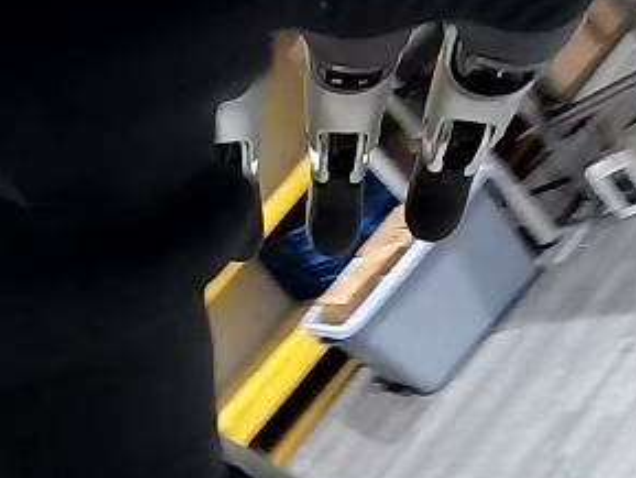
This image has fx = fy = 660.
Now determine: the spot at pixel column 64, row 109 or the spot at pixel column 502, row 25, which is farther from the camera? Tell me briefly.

the spot at pixel column 502, row 25

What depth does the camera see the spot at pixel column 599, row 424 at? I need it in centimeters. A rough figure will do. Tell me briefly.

About 118 centimetres.

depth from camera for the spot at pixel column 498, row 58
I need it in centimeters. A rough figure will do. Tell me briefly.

The spot at pixel column 498, row 58 sits about 12 centimetres away.

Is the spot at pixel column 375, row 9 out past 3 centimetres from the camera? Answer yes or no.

yes

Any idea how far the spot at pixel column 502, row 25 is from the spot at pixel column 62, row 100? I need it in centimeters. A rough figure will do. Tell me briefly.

It's about 5 centimetres.

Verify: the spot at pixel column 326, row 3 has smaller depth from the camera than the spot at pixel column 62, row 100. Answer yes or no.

no

